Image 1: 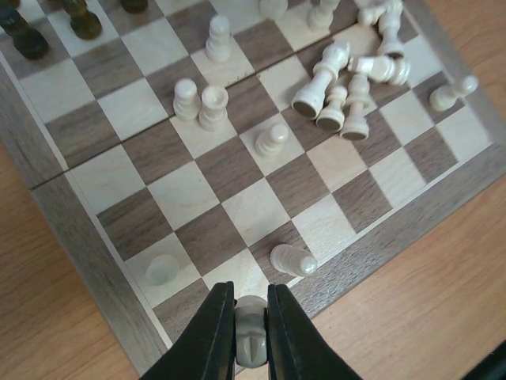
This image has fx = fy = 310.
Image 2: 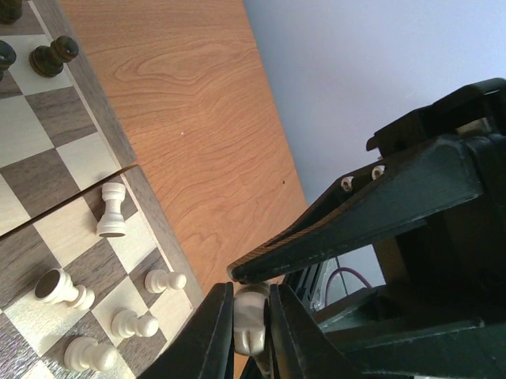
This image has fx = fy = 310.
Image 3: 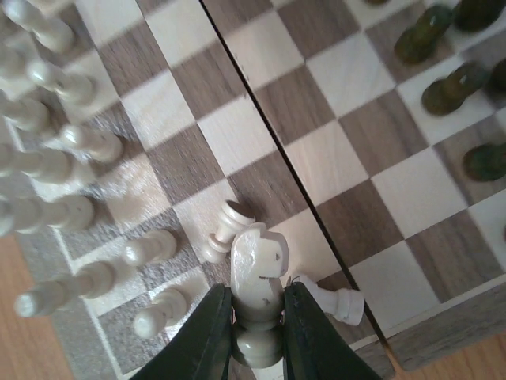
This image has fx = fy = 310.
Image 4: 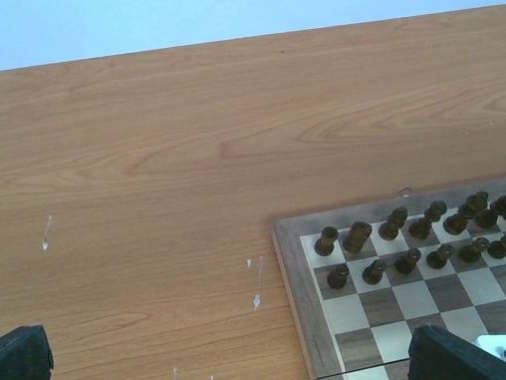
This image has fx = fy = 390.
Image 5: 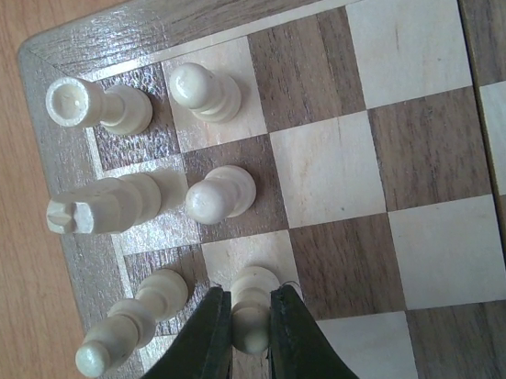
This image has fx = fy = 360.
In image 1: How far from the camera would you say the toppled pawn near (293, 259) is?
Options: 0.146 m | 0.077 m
0.146 m
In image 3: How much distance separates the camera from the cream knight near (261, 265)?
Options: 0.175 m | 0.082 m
0.082 m
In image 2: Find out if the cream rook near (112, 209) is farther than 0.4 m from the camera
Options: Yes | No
No
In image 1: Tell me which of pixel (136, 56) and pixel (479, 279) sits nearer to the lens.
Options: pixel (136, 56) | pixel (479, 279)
pixel (136, 56)
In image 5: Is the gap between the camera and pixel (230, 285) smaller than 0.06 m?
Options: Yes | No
No
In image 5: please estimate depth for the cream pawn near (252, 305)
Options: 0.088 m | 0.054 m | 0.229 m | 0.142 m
0.088 m
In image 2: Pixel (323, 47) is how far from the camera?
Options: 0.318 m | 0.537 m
0.537 m
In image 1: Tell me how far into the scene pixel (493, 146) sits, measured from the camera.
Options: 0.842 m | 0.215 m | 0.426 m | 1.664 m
0.215 m
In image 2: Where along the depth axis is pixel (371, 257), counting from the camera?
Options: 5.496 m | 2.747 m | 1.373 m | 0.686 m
0.686 m
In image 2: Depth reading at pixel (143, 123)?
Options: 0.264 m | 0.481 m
0.264 m
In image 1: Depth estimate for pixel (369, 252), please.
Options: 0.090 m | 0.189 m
0.189 m
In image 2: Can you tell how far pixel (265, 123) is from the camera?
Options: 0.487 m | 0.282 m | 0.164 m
0.487 m
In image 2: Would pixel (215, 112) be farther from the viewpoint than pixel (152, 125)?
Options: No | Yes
Yes
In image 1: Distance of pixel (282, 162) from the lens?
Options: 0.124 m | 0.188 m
0.188 m
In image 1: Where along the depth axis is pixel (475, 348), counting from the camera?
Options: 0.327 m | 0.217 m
0.217 m
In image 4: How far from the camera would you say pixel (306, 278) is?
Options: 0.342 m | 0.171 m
0.342 m
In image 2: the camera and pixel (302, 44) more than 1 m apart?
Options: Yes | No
No
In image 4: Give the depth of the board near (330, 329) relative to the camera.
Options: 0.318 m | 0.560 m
0.318 m
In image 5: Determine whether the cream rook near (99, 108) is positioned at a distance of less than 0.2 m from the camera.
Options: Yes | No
Yes
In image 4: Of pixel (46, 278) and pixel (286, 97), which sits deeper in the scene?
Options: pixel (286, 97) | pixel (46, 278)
pixel (286, 97)
